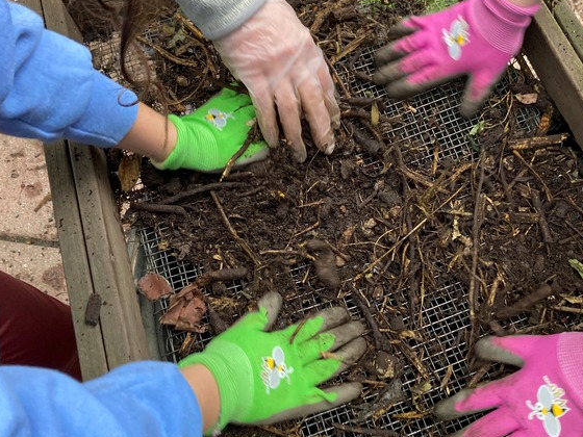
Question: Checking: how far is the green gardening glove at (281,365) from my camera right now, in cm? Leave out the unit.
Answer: 70.2

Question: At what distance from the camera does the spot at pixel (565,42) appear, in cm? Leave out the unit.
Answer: 78.9

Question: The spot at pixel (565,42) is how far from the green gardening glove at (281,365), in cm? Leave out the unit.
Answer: 45.6

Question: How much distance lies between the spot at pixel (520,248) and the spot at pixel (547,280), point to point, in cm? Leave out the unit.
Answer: 4.3

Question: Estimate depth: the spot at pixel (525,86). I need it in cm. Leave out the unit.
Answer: 81.9

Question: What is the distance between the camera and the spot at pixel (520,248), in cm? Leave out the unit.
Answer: 75.9

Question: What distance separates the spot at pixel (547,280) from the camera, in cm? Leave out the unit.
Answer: 74.7

